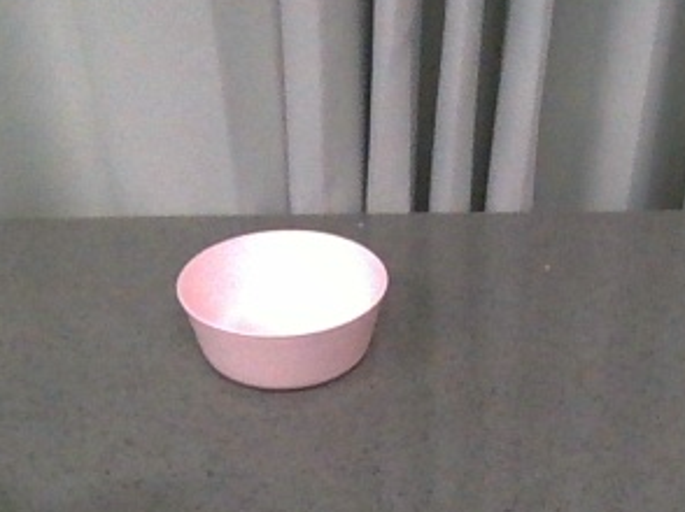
how much farther is the surface at (616,122) compared to the surface at (301,454)
Answer in inches.

9.0 inches

In this picture, how far from the camera is the surface at (499,187) (inches)?

27.7 inches

what depth is the surface at (672,359) at
Answer in inches.

20.8 inches

How far from the camera would you say the surface at (57,445) is (inches)?

18.6 inches

i need the depth for the surface at (259,392)
Answer in inches.

20.0 inches

I want to know how far the surface at (315,271) is from the camera. Answer in inches.

22.7 inches

Estimate the distance that separates the surface at (616,122) and the surface at (315,271). Answer in inches.

10.5 inches

